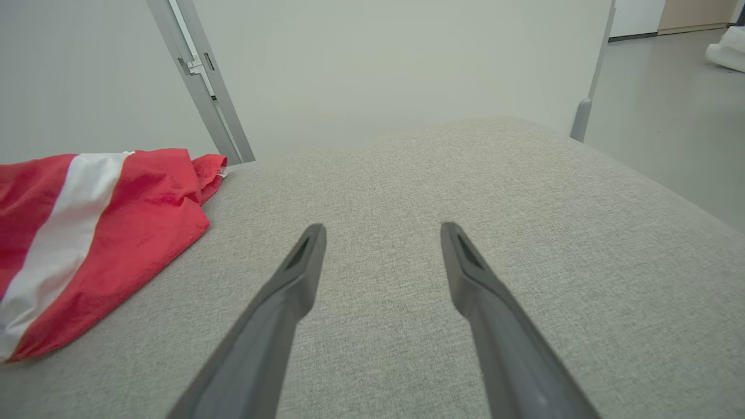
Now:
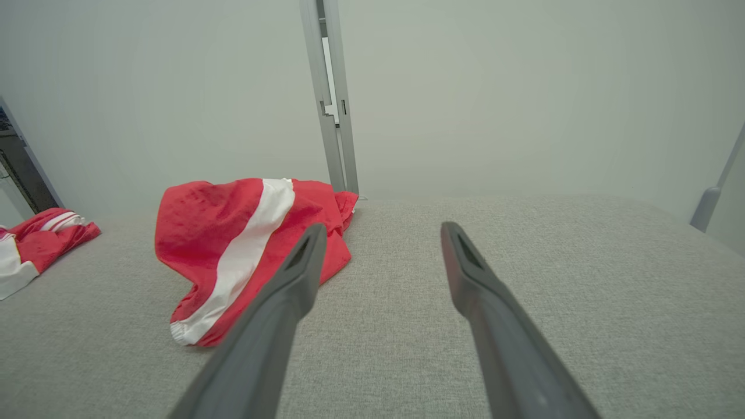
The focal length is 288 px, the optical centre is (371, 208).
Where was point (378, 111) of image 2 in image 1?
[251, 62]
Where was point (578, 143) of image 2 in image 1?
[460, 74]
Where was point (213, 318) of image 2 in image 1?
[22, 324]
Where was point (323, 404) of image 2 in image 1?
[166, 384]
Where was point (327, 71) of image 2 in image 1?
[178, 19]
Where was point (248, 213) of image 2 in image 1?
[49, 193]
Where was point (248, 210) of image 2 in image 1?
[49, 190]
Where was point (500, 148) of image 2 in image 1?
[389, 88]
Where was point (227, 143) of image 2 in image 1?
[76, 126]
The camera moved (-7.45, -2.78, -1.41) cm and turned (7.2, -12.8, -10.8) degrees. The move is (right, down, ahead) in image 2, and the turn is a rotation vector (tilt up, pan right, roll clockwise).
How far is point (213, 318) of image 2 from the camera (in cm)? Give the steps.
Same point in image 1: (22, 324)
Lens distortion: too large to triangulate
Estimated depth ~ 23.3 cm
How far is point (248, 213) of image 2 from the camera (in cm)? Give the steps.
Same point in image 1: (49, 193)
Lens distortion: too large to triangulate
Estimated depth ~ 27.9 cm
